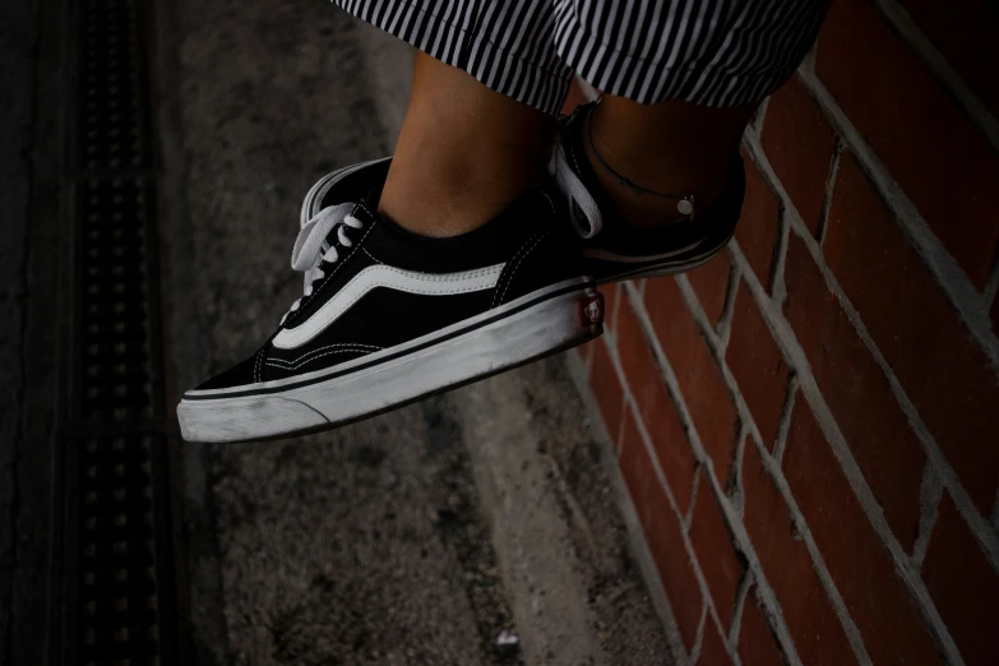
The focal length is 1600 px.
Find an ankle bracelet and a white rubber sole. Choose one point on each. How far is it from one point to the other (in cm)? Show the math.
Ankle bracelet: at (636, 186), depth ~ 91.4 cm
White rubber sole: at (392, 377), depth ~ 95.1 cm
Gap in the image plane ~ 18.0 cm
Depth gap = 95.1 - 91.4 = 3.7 cm
Distance = sqrt(gap in the image plane**2 + depth gap**2) = sqrt(18.0**2 + 3.7**2) = 18.4 cm
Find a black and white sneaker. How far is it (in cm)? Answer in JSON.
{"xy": [399, 313], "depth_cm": 95.8}
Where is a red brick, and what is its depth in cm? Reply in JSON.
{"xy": [856, 394], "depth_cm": 93.2}
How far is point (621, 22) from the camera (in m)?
0.76
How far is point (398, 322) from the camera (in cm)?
95.6
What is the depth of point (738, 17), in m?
0.75
